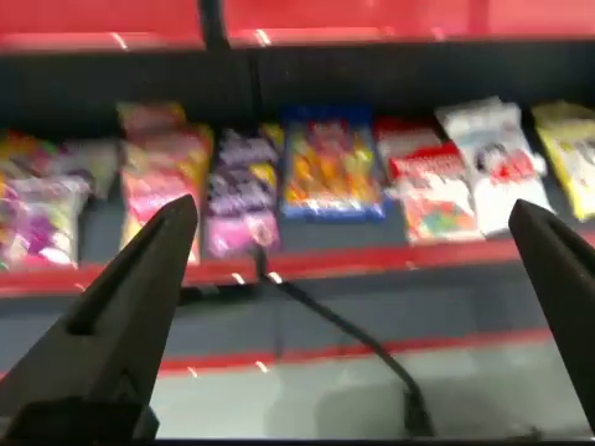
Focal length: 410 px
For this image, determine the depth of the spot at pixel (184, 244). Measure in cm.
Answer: 11.6 cm.
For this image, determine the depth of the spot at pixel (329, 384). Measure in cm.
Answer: 97.4 cm.
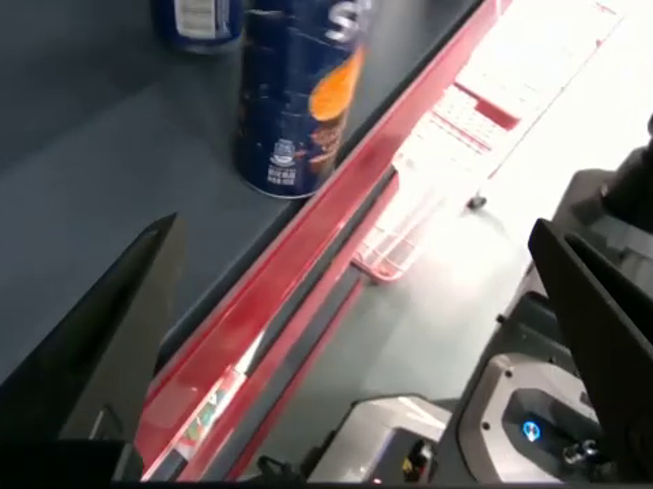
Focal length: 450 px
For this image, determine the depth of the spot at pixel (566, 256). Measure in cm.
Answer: 10.9 cm.
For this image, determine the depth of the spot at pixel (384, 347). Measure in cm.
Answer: 131.2 cm.
